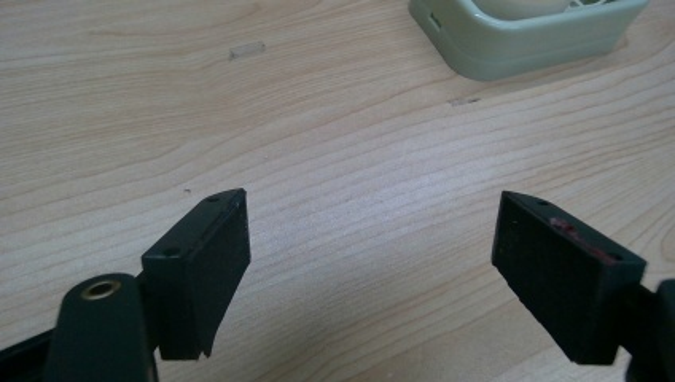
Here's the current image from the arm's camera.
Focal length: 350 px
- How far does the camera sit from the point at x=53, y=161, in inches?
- It's roughly 6.1in from the lens.
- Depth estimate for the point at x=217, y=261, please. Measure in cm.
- 7.7cm, roughly.
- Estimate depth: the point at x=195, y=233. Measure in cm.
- Roughly 7.3cm from the viewpoint.
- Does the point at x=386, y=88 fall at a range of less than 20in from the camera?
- Yes.
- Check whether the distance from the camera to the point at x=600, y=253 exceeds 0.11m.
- No.
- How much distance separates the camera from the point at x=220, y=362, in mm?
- Maybe 122mm.
